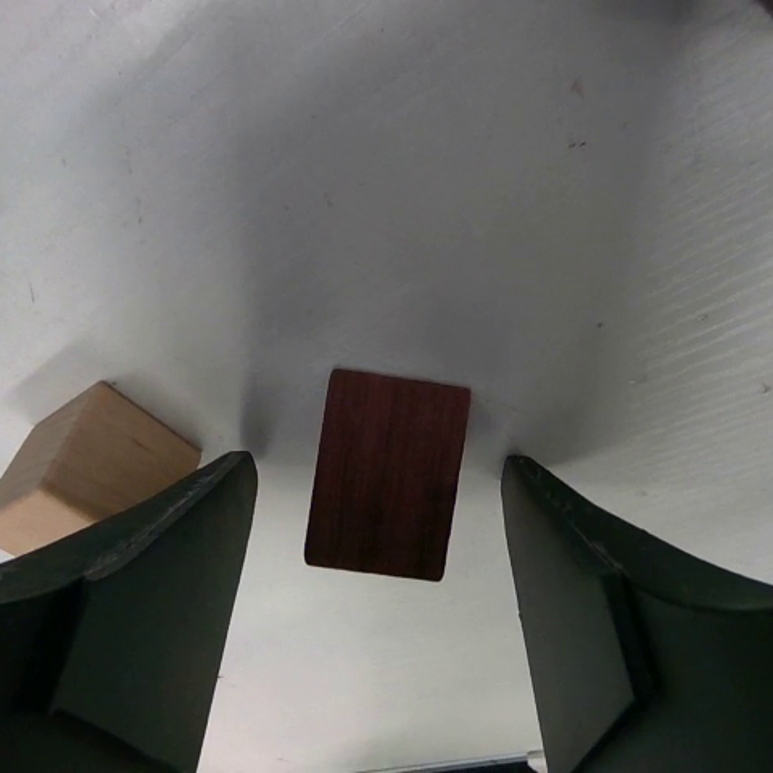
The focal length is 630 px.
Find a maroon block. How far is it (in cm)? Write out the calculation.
Position in the image: (392, 450)
Edge pixels: (372, 573), (402, 378)
Span in the image = √((402 − 372)² + (573 − 378)²) = 197 px
Actual span ≈ 4.0 cm
Distance from the camera = focal length × actual span ÷ span in the image = 630 × 4.0 ÷ 197 = 12.8 cm
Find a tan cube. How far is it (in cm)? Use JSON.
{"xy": [102, 454], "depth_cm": 13.1}
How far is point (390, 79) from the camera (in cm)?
9.0
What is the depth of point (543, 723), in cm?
10.9
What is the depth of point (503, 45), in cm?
8.6
